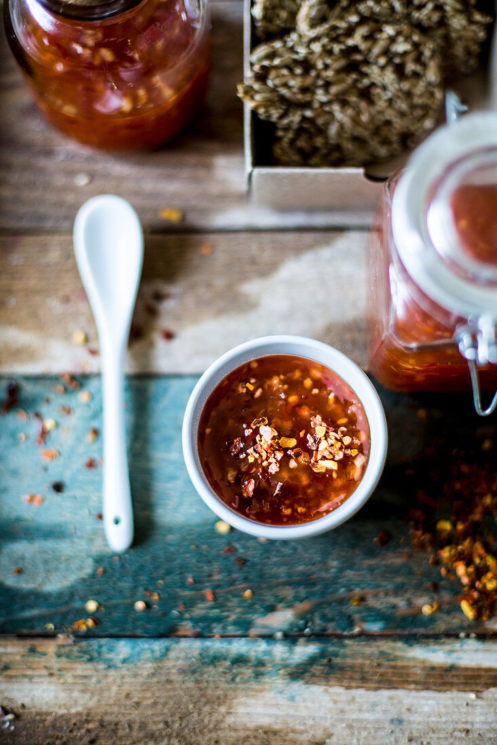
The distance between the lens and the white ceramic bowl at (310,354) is 295 millimetres.
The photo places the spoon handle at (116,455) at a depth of 323 millimetres.
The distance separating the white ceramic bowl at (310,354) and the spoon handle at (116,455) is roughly 87 millimetres.
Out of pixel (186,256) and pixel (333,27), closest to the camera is pixel (333,27).
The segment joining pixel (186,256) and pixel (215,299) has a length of 21 millimetres.
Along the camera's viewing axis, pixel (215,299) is 340 millimetres out.
